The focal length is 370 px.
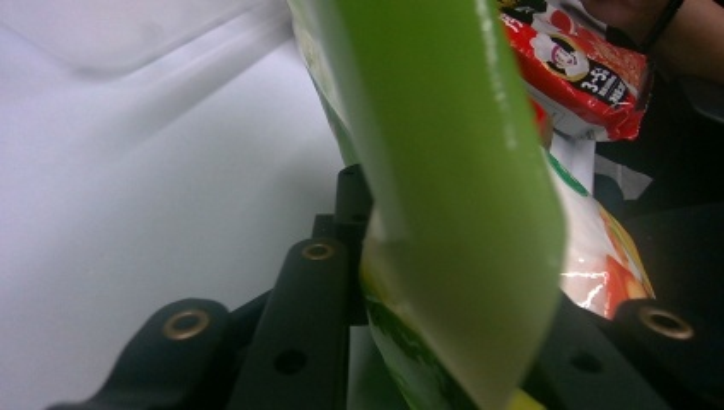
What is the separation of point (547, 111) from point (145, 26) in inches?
9.26

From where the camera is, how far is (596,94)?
0.227 meters

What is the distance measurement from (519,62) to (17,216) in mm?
258

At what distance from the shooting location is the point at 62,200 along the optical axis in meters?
0.127

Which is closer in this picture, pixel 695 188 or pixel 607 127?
pixel 607 127

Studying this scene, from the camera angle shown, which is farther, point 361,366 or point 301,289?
point 361,366

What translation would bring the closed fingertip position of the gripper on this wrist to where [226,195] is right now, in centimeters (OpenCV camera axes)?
(-6.5, -0.6, 3.8)

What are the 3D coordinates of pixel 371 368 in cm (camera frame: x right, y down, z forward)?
(0.3, 5.7, 12.9)

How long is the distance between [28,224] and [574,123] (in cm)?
27.7

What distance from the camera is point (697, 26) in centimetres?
34.7

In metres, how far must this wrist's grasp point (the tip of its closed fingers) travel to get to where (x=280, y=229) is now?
0.057

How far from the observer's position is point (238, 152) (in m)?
0.163

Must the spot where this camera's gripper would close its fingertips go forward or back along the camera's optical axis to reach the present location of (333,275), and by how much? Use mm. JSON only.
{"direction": "back", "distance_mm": 40}

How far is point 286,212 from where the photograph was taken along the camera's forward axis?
15.4 centimetres

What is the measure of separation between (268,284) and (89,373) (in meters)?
0.056

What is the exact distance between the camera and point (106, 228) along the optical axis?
12.7 centimetres

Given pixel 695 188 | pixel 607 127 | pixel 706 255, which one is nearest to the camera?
pixel 607 127

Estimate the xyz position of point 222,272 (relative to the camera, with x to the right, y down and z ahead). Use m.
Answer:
(-0.050, 0.024, 0.132)

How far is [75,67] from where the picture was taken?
6.29 inches

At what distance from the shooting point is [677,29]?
0.356m

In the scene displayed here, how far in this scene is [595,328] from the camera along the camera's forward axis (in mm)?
59

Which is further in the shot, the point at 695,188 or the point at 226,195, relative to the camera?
the point at 695,188

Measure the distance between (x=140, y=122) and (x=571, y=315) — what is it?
0.167 meters

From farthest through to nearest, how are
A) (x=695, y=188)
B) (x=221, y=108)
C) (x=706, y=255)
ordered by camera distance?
(x=695, y=188) > (x=706, y=255) > (x=221, y=108)

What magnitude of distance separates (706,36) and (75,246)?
1.651ft

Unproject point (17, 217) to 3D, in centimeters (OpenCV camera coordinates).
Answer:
(-11.2, 0.4, 12.0)

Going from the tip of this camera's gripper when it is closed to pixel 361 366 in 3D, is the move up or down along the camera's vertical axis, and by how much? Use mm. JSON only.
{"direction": "down", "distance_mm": 54}
